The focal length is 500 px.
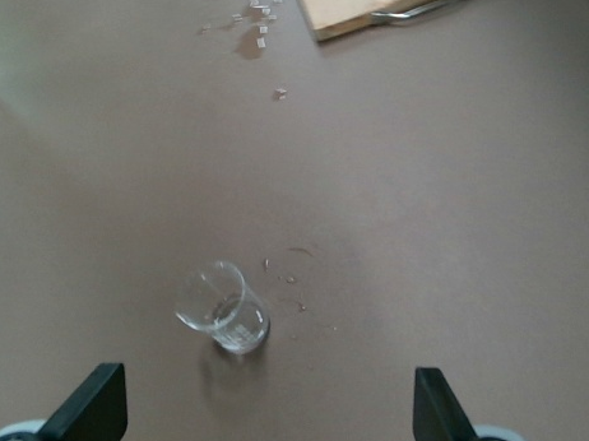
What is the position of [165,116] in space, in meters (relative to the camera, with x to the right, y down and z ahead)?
(-0.138, -0.111, 0.525)

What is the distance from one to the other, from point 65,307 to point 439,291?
1.016ft

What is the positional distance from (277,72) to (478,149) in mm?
227

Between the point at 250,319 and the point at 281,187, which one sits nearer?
the point at 250,319

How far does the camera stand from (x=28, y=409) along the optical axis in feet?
1.274

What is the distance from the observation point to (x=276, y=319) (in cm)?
36.9

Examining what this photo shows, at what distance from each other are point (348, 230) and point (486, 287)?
11.1 centimetres

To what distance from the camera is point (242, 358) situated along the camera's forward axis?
0.361 m

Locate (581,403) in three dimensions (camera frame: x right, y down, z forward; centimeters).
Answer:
(16.8, 10.7, 28.8)

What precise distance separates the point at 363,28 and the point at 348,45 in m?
0.028

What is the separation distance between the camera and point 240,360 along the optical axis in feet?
1.184

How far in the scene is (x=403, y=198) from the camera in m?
0.392

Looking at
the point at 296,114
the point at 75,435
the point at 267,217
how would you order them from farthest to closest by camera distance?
the point at 296,114 → the point at 267,217 → the point at 75,435

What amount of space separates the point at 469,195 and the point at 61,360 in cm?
34.9

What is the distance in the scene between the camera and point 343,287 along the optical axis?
368mm

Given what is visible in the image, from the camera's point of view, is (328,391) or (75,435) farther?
(328,391)

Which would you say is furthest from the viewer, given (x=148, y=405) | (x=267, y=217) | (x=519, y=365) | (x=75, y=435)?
(x=267, y=217)

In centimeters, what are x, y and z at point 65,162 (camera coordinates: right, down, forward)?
(-24.5, -6.3, 53.1)

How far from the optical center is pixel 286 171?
44.0 cm

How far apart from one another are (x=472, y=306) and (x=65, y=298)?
334mm

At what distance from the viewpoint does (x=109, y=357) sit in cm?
39.3

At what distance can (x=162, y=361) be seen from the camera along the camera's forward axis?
0.378 m

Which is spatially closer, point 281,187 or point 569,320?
point 569,320
